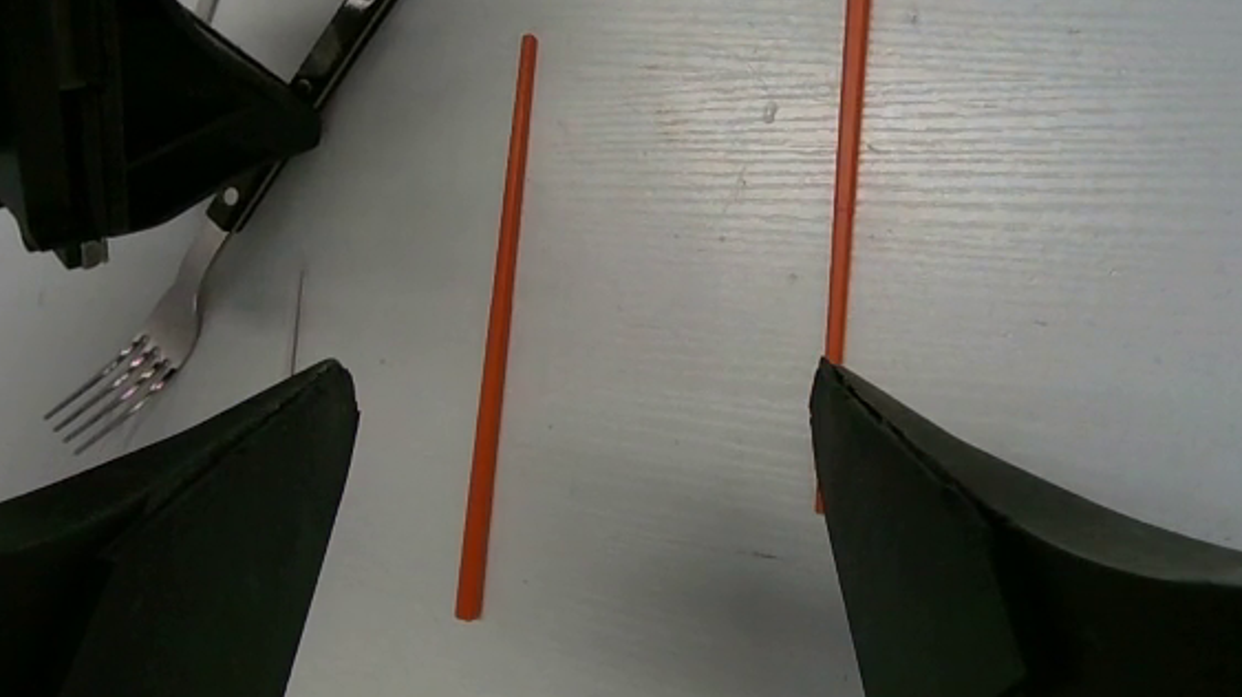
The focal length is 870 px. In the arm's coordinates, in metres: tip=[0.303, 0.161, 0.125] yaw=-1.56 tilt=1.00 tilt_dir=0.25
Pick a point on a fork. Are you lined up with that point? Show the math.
Fork: pixel (173, 325)
Spot straight below the gripper: (726, 370)
Error right in the image ≈ -0.209 m
Error up in the image ≈ 0.012 m
Image right, in the arm's axes = (cos(yaw), sin(yaw)) = (cos(-1.56), sin(-1.56)) = (0.011, -1.000)
Image up, in the arm's axes = (-sin(yaw), cos(yaw)) = (1.000, 0.011)
Move = error right × image right + error up × image up = -0.209 × (0.011, -1.000) + 0.012 × (1.000, 0.011) = (0.010, 0.209) m
Target = tip + move = (0.303, 0.161) + (0.010, 0.209) = (0.313, 0.370) m
Length of the move = √(0.010² + 0.209²) = 0.209 m
Lined up (within 0.02 m)? 0.209 ≥ 0.02, so no
